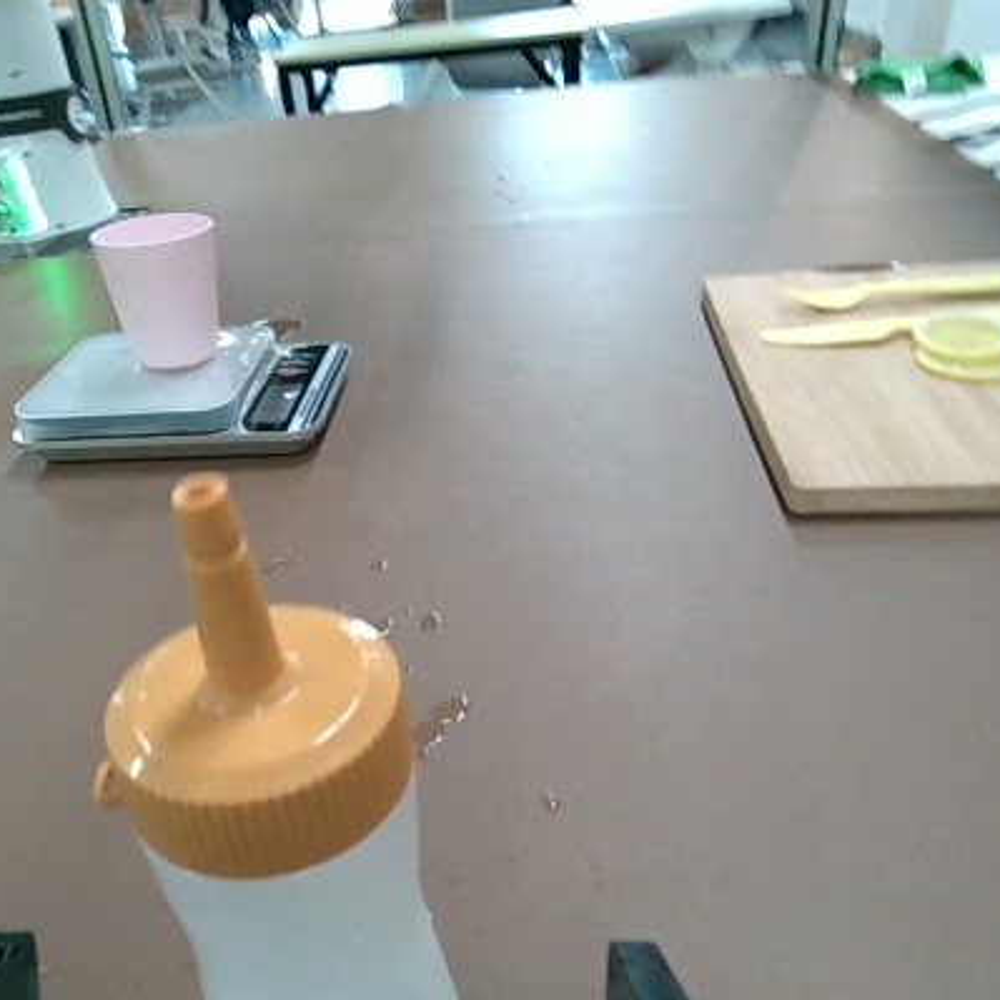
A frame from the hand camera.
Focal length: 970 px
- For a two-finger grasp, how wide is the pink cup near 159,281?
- approximately 65 millimeters
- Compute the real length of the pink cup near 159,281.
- approximately 93 millimeters
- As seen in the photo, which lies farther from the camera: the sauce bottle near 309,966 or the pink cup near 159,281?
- the pink cup
